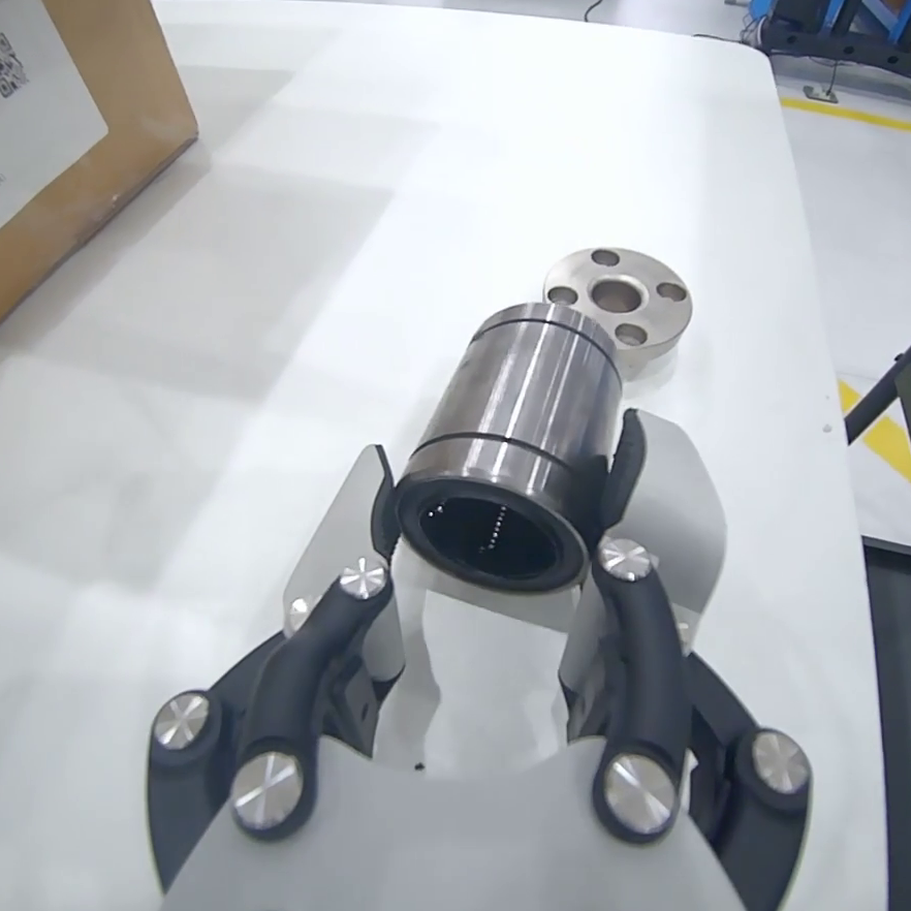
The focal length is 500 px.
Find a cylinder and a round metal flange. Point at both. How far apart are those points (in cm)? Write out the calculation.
Cylinder: at (499, 492), depth ≈ 10.4 cm
Round metal flange: at (632, 294), depth ≈ 18.8 cm
Difference across the image ≈ 9.0 cm
Depth difference = 18.8 − 10.4 = 8.4 cm
Distance = √(difference across the image² + depth difference²) = √(9.0² + 8.4²) = 12.3 cm
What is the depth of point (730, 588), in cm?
15.3
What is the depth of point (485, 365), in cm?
12.1
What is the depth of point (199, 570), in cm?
15.8
